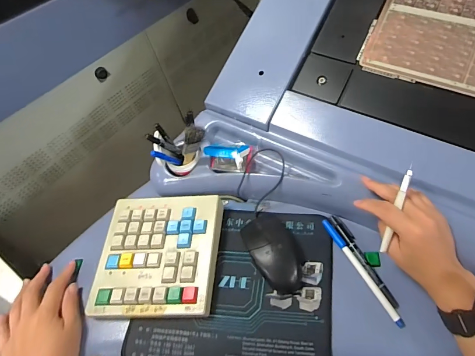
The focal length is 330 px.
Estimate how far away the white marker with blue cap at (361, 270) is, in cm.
43.9
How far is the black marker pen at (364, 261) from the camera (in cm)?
45.1
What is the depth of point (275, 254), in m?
0.44
